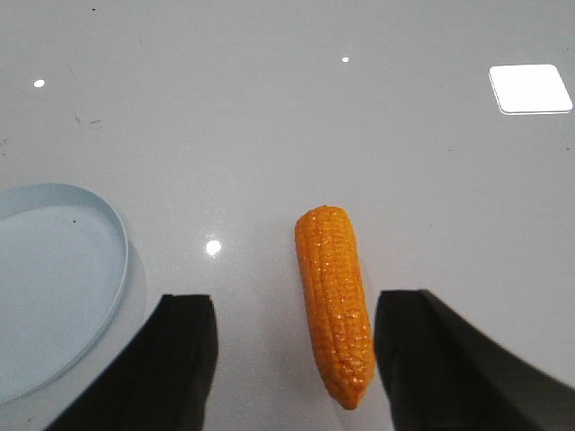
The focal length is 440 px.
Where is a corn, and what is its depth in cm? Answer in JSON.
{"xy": [338, 318], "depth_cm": 27.7}
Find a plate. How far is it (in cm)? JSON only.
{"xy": [63, 237], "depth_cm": 37.9}
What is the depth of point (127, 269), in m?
0.356
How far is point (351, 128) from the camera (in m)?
0.426
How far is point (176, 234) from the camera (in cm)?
37.2
